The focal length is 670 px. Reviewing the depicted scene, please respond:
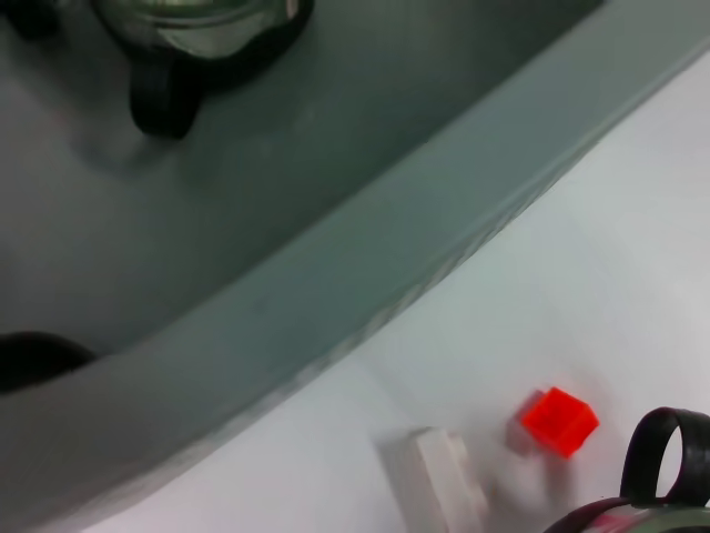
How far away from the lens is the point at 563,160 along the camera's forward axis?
69 millimetres

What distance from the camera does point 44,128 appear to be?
0.23m

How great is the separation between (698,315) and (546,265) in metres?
0.05

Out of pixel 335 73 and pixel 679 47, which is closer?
pixel 679 47

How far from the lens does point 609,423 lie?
218 millimetres

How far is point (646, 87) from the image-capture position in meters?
0.07

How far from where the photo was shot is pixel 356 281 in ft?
0.21

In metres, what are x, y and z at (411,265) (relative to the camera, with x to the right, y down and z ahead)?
(0.006, -0.001, 0.066)

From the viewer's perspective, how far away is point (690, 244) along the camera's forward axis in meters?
0.23

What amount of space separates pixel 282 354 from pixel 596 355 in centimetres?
18.3

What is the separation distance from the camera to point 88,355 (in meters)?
0.20

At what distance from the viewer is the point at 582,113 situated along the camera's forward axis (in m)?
0.07

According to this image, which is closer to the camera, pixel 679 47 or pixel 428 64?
pixel 679 47

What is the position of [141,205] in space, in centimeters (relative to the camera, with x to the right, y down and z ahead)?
(-6.8, -2.2, 22.6)

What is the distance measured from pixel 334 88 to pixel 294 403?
0.11 meters

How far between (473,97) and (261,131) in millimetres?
75

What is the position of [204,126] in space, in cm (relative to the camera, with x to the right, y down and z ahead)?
(-4.9, -5.0, 23.2)

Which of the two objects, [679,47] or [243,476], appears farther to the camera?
[243,476]

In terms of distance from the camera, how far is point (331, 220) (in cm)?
6.6

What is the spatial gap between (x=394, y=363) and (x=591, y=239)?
3.15 inches

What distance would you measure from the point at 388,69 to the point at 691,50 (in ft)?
0.57
